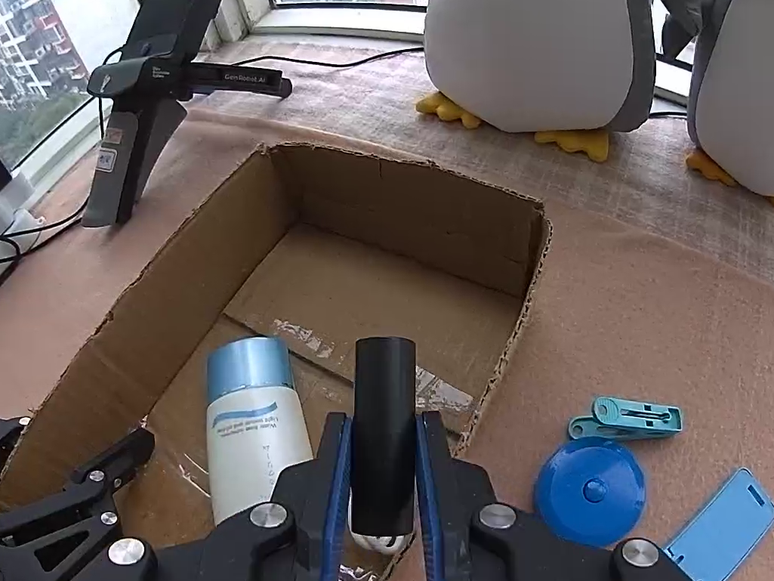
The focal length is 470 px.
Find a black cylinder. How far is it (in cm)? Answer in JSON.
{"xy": [386, 362], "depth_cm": 12.3}
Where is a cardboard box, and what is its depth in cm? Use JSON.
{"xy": [319, 249], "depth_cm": 27.7}
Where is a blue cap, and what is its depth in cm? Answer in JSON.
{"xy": [256, 362], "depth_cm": 21.0}
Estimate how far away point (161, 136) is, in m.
0.348
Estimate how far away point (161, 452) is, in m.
0.219
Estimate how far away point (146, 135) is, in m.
0.331
